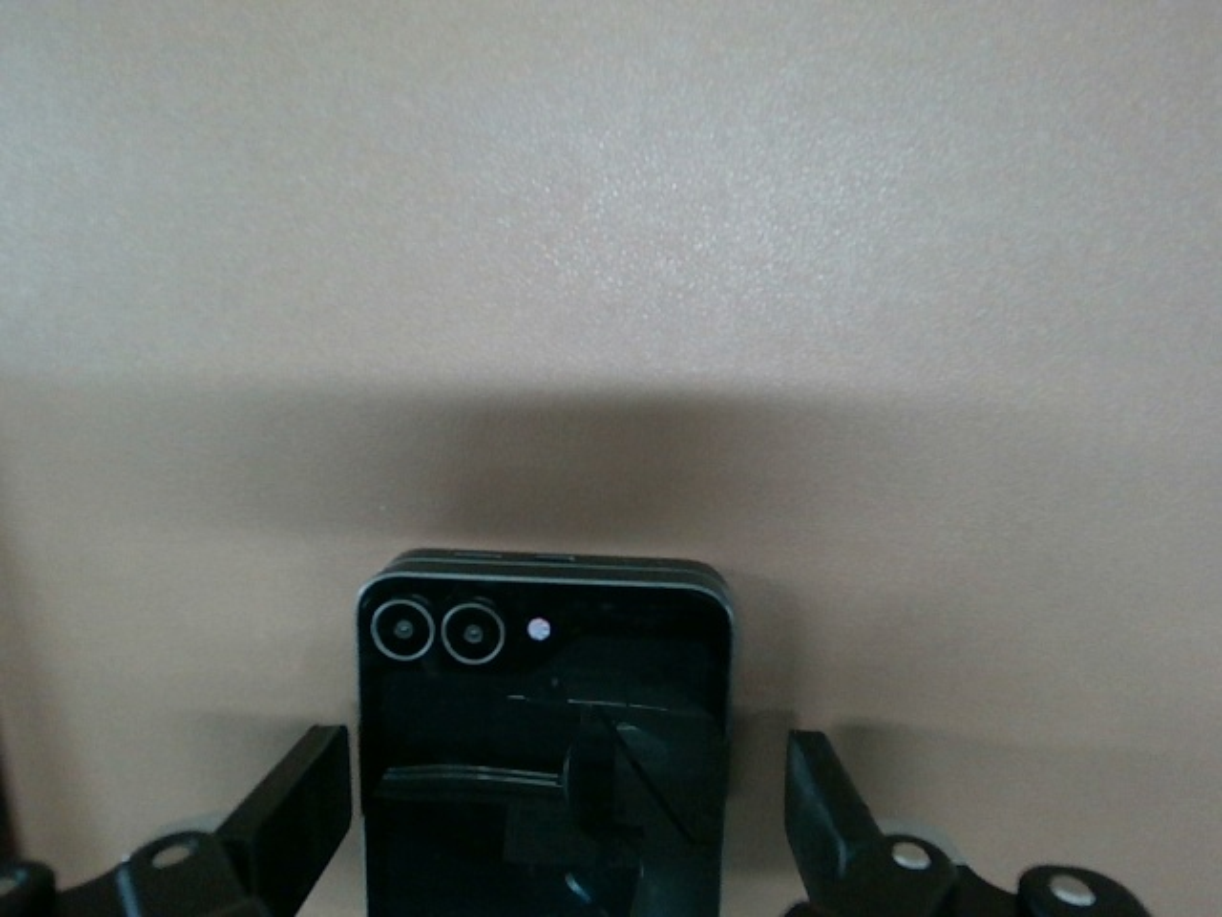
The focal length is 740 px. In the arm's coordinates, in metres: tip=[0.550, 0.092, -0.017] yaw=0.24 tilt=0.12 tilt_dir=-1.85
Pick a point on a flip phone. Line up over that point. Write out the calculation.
Flip phone: at (543, 736)
Where the gripper would land: (570, 746)
Gap right in the picture ≈ -0.002 m
Gap up in the picture ≈ 0.017 m
Picture right, in the arm's axes = (cos(yaw), sin(yaw)) = (cos(0.24), sin(0.24)) = (0.971, 0.238)
Picture up, in the arm's axes = (-sin(yaw), cos(yaw)) = (-0.238, 0.971)
Move = gap right × picture right + gap up × picture up = -0.002 × (0.971, 0.238) + 0.017 × (-0.238, 0.971) = (-0.006, 0.016) m
Target = tip + move = (0.550, 0.092) + (-0.006, 0.016) = (0.544, 0.108) m
Distance to move = √((-0.006)² + 0.016²) = 0.017 m
Lined up already (within 0.02 m)? 0.017 < 0.02, so yes
